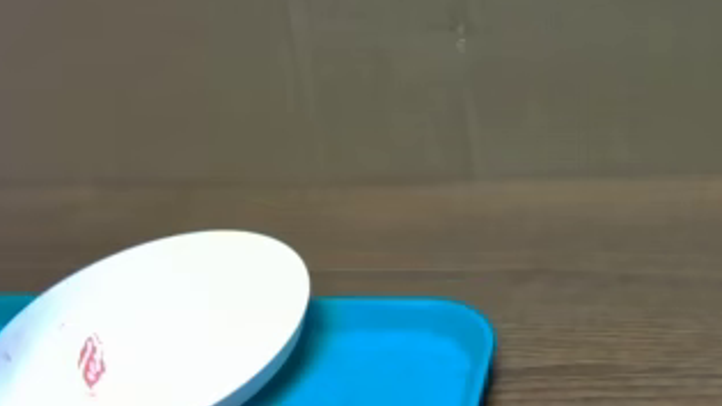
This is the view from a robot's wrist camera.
Range to the spot at (x=422, y=356)? (Unit: centimetres) Use a full sentence.
Relative to the camera, the spot at (x=422, y=356) sits at a depth of 42.2 cm.
For the spot at (x=395, y=47) and the spot at (x=131, y=193), whose distance to the camera is larger? Use a full sentence.
Given the spot at (x=395, y=47) and the spot at (x=131, y=193), the farther one from the lens is the spot at (x=131, y=193).
What's the distance from my viewpoint to the spot at (x=695, y=372)? (Unit: centimetres) Tell me briefly.
The depth at the spot at (x=695, y=372) is 36.5 cm.
What's the 3D distance the spot at (x=411, y=35) to the spot at (x=395, y=47)? (Unit: centimetres) Use a full sentence.
The estimated distance from the spot at (x=395, y=47) to the spot at (x=411, y=35) is 1.8 cm.
